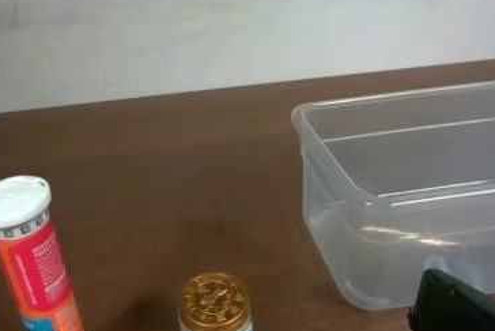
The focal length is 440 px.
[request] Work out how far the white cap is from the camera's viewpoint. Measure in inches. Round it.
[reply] 8 inches
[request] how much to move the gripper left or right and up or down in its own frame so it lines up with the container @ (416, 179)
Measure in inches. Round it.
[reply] right 7 inches, down 5 inches
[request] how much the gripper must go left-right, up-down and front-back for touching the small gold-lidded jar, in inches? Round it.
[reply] right 0 inches, down 5 inches, forward 4 inches
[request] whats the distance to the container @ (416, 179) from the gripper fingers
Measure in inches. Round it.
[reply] 14 inches
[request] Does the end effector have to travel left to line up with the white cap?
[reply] yes
